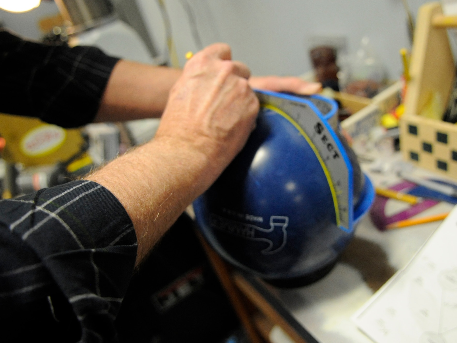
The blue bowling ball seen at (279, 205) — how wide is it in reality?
21.6 cm
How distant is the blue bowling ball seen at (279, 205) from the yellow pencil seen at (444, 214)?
25.7 cm
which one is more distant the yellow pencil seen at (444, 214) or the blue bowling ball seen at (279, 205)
The yellow pencil
